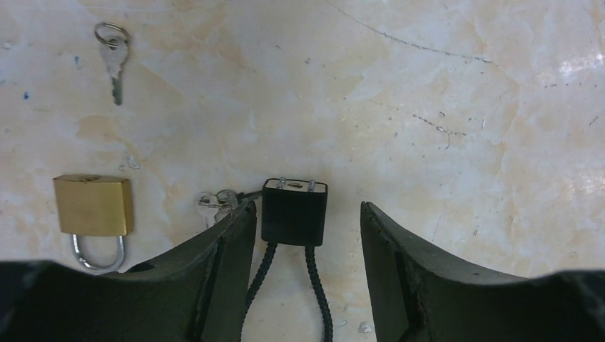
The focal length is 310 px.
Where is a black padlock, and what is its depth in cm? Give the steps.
Location: (295, 199)
Edges: (290, 245), (296, 179)
Span in pixels = √((296 - 290)² + (245 - 179)²) = 66 px
Physical span ≈ 3.5 cm
Depth = focal length × physical span / span in pixels = 310 × 3.5 / 66 = 16.4 cm
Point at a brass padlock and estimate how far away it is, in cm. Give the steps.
Location: (93, 196)
Edges: (60, 225), (132, 219)
Span in pixels = √((132 - 60)² + (225 - 219)²) = 72 px
Physical span ≈ 3.8 cm
Depth = focal length × physical span / span in pixels = 310 × 3.8 / 72 = 16.4 cm
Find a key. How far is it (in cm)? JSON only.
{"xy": [114, 56], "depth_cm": 15.7}
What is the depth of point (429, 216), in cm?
17.9
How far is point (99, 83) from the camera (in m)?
0.161
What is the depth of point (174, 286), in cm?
6.1
